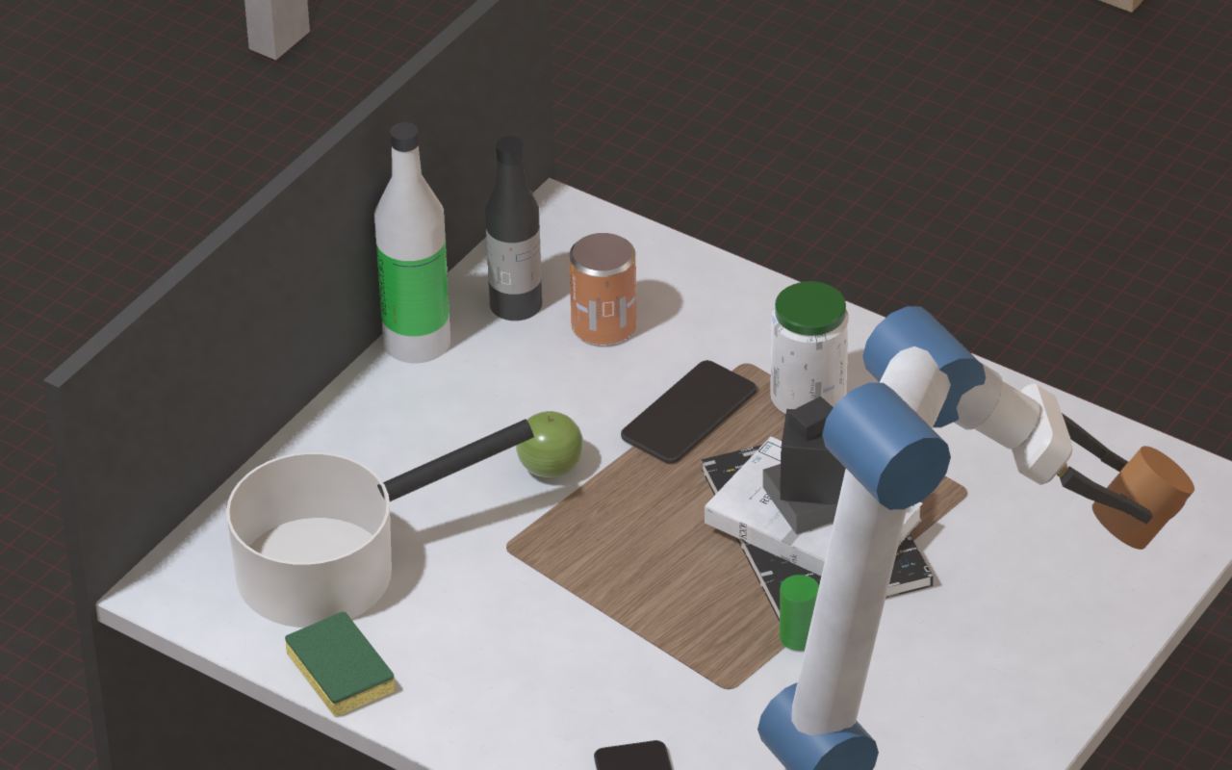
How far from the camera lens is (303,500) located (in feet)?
14.45

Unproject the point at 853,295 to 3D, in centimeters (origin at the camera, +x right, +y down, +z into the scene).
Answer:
(35.3, -13.2, 613.3)

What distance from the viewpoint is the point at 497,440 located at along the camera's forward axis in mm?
4344

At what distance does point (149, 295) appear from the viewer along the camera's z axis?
13.865ft

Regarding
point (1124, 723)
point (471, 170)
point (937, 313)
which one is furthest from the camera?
point (937, 313)

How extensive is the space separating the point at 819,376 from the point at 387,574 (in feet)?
1.73

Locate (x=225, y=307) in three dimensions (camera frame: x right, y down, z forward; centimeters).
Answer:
(-41.0, -8.1, 433.9)

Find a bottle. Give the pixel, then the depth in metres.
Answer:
[513,238], 4.582 metres

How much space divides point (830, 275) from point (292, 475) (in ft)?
6.32

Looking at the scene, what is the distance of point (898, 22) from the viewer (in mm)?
6631

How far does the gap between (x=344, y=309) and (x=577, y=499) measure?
0.35 meters

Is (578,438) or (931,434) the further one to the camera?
(578,438)

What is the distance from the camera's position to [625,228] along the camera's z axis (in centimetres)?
478.2

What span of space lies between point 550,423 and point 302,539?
0.960ft

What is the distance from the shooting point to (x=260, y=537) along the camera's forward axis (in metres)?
4.40

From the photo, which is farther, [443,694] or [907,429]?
[443,694]

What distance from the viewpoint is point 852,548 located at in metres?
3.77

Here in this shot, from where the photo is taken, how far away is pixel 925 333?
3877 millimetres
